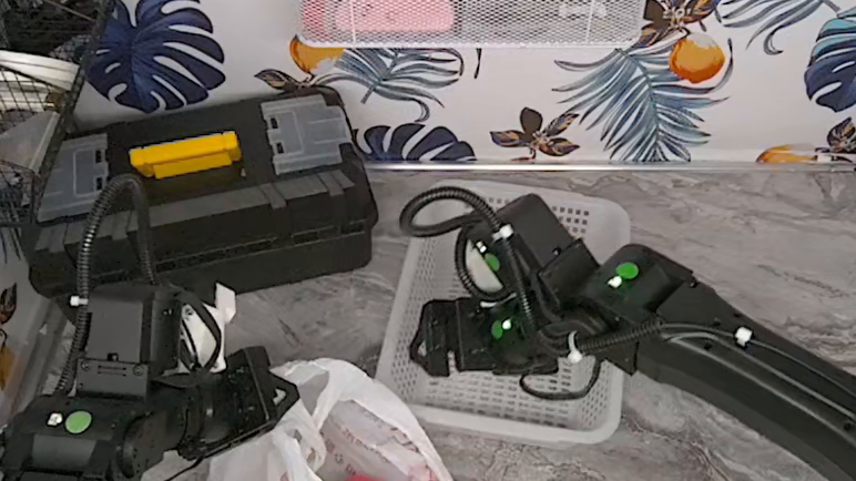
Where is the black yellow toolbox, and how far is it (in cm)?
(231, 194), 97.5 cm
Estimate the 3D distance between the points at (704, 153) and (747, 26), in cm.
23.7
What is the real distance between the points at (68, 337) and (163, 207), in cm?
23.8
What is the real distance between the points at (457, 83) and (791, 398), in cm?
75.2
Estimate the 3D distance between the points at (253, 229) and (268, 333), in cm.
14.8
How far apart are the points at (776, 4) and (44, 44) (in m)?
0.883
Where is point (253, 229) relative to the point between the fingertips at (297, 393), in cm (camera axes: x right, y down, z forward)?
-8.8, -16.0, 20.8
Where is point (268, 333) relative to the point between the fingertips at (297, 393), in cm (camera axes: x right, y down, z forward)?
-8.5, -3.2, 28.2
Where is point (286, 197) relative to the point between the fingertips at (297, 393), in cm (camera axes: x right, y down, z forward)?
-5.1, -19.9, 21.8
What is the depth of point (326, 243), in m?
1.012
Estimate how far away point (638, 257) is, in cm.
59.5
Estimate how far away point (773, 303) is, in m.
1.091
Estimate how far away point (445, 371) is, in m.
0.723
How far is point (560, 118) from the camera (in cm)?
121.5
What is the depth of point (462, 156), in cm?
126.6
